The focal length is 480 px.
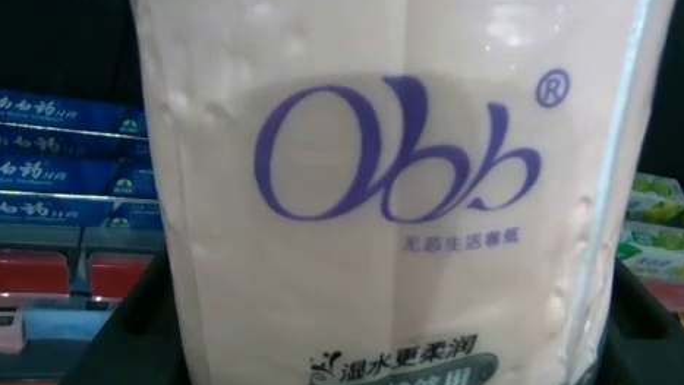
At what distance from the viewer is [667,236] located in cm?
52.1

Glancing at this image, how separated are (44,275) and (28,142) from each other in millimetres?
103

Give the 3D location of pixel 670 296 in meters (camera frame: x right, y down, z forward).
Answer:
(0.383, 0.122, 0.561)

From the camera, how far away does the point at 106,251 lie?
0.366 m

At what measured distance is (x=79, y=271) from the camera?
36.2 centimetres

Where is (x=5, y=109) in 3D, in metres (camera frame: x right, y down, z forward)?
(-0.254, -0.063, 0.360)

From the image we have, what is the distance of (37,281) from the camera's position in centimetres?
36.0

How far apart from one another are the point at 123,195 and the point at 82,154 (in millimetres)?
56

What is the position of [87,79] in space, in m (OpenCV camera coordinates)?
(-0.248, -0.109, 0.467)

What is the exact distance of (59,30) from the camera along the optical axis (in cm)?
47.8

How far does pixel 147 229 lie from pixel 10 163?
0.336ft

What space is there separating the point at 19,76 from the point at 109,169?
0.182m

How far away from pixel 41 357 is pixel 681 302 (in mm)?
854

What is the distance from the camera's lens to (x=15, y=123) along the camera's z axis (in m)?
0.357

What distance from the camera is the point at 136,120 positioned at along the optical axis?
386mm

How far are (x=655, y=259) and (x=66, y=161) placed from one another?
57.2 cm

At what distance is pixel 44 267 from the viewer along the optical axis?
353mm

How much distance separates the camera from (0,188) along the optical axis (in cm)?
32.6
